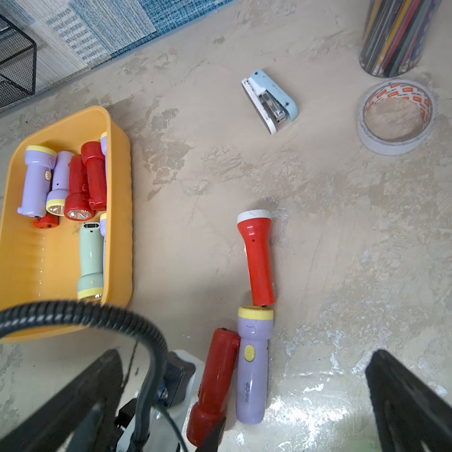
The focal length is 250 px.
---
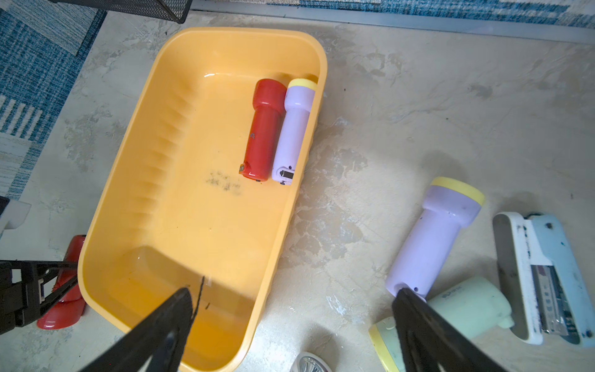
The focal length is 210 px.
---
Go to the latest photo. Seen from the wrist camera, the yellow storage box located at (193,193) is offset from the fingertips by 15.9 cm to the left.
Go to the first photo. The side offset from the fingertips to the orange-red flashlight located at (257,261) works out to 1.2 cm to the right.
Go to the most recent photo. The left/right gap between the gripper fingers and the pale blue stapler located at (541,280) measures 21.8 cm to the right.
